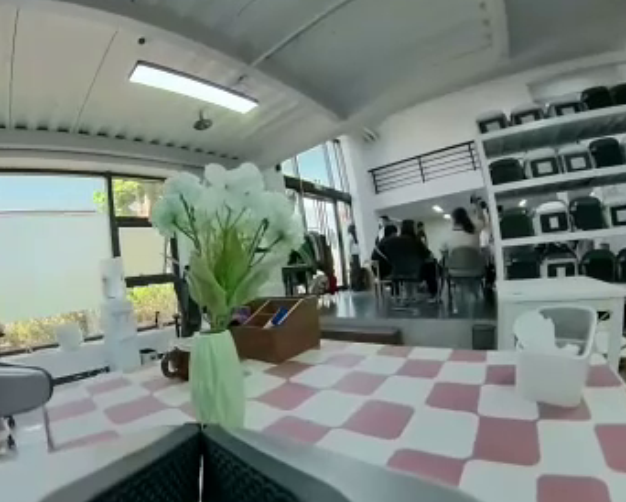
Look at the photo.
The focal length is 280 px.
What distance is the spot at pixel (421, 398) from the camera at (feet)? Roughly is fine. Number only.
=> 1
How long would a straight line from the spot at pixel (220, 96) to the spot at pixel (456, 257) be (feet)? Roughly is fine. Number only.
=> 10
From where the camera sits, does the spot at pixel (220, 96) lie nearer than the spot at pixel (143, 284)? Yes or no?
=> Yes
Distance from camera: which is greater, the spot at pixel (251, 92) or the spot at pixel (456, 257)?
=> spot at pixel (456, 257)
